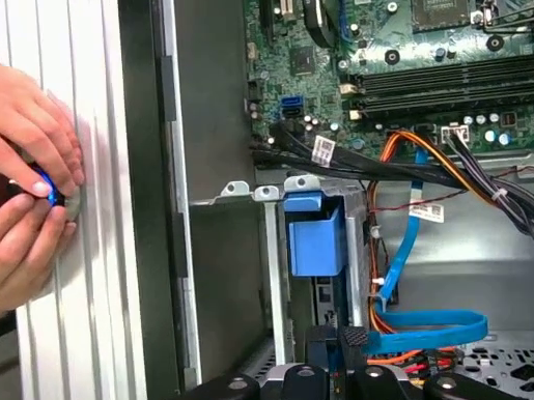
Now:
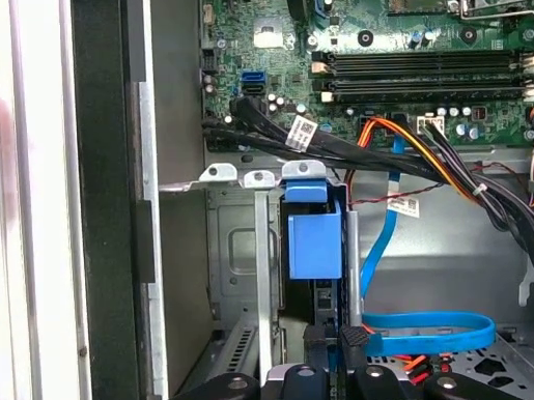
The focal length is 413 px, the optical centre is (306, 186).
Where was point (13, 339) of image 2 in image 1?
[112, 330]
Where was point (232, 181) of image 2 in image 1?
[248, 196]
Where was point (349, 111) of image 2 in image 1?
[378, 126]
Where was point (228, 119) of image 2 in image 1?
[271, 140]
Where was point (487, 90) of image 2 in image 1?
[514, 96]
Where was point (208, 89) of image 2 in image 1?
[254, 116]
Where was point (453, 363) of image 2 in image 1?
[489, 366]
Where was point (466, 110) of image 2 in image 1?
[493, 117]
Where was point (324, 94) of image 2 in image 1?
[352, 113]
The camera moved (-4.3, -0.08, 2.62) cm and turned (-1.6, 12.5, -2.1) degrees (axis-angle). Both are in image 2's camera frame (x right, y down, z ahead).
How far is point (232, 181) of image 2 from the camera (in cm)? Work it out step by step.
In image 1: (248, 196)
Lens distortion: small
Without the rotation = (248, 196) rotated by (1.6, -12.5, 2.1) degrees = (152, 181)
Parallax in x = 152 - 232 = -80 px
Pixels from centre = 152 - 306 = -154 px
Depth = (focal length * move right - pixels from centre * move ahead) / parallax = (413 * (-4.3) - (-154) * 2.62) / (-80) = (-1775.9 - (-403.48)) / (-80) = -1372.42 / (-80) = 17.2 cm
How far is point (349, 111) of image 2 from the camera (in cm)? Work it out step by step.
In image 1: (378, 126)
Lens distortion: small
Without the rotation = (378, 126) rotated by (1.6, -12.5, 2.1) degrees = (290, 116)
Parallax in x = 290 - 349 = -59 px
Pixels from centre = 290 - 306 = -16 px
Depth = (focal length * move right - pixels from centre * move ahead) / parallax = (413 * (-4.3) - (-16) * 2.62) / (-59) = (-1775.9 - (-41.92)) / (-59) = -1733.98 / (-59) = 29.4 cm
